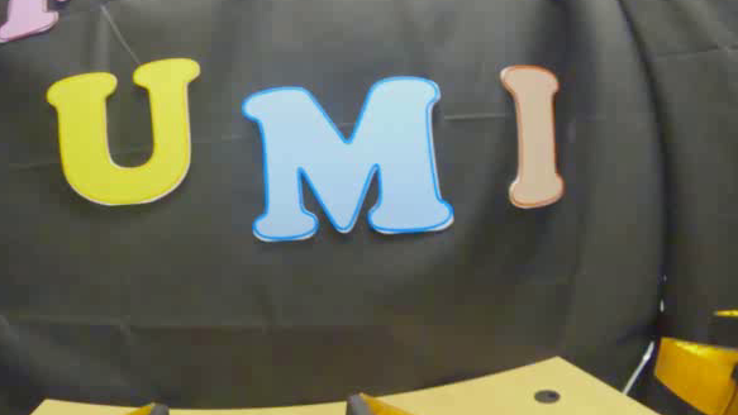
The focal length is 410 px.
3D distance between the surface at 294,33 and the surface at 342,122: 23.4 centimeters.
the surface at 351,125 to the surface at 513,63 dist: 46.2 centimeters.
the surface at 513,63 z distance from camera: 87.5 centimeters.
distance the surface at 490,81 to the surface at 19,352: 126.6 centimeters.
the surface at 342,122 range from camera: 76.0 centimeters.
the surface at 351,125 camera depth: 76.5 centimeters.
